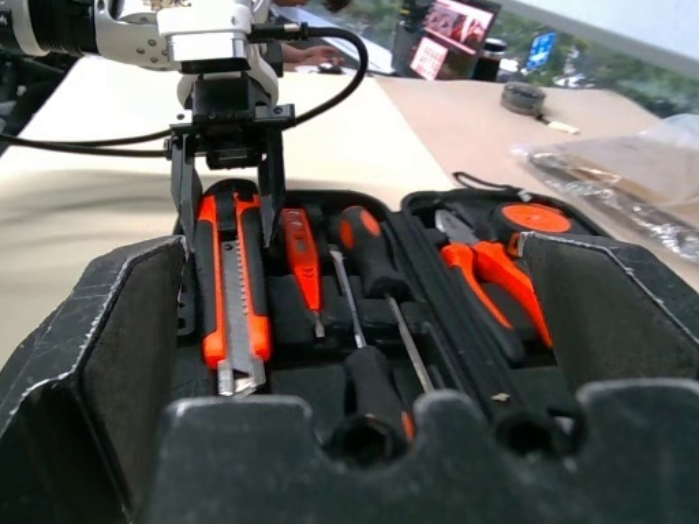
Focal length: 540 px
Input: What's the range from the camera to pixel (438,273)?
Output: approximately 31.5 cm
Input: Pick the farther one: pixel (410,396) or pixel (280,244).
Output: pixel (280,244)
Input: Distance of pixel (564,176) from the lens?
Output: approximately 49.2 cm
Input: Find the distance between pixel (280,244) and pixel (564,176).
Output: approximately 29.5 cm
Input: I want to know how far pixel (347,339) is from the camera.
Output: approximately 27.5 cm
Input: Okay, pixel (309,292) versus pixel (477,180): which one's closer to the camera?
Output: pixel (309,292)
